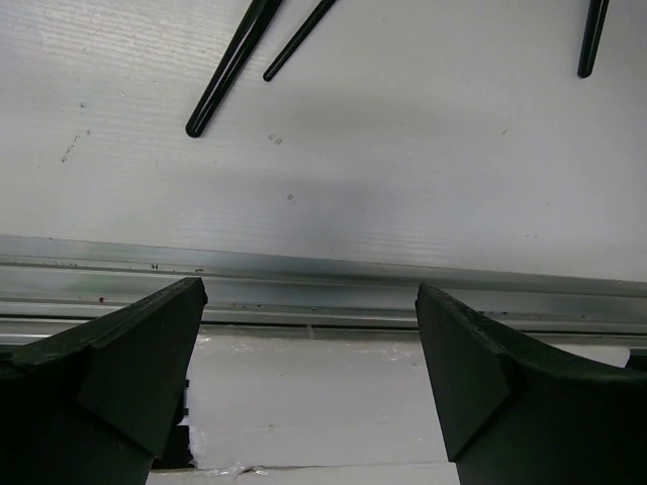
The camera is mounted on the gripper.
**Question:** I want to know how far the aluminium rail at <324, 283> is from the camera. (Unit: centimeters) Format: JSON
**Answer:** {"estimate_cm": 31.8}

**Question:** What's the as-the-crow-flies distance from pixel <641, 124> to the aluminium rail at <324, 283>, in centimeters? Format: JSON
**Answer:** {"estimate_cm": 27.1}

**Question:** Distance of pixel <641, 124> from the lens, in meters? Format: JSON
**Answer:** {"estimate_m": 0.298}

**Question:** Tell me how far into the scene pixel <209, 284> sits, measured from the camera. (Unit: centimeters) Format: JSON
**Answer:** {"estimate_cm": 30.3}

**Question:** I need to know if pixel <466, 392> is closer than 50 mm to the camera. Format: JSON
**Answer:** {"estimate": false}

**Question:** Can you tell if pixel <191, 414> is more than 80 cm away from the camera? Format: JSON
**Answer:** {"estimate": false}

